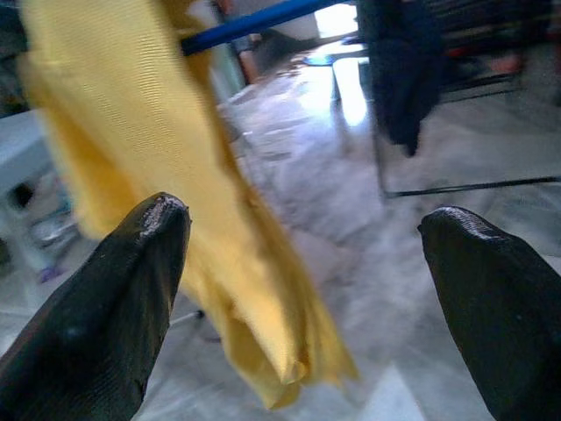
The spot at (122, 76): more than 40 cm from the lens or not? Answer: No.
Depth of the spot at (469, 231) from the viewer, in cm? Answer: 8.0 cm.
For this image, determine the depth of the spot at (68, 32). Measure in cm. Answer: 16.1 cm.
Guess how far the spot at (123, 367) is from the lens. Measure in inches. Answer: 2.5 in.
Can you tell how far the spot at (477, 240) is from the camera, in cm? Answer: 7.6 cm.
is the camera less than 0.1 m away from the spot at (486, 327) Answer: Yes.
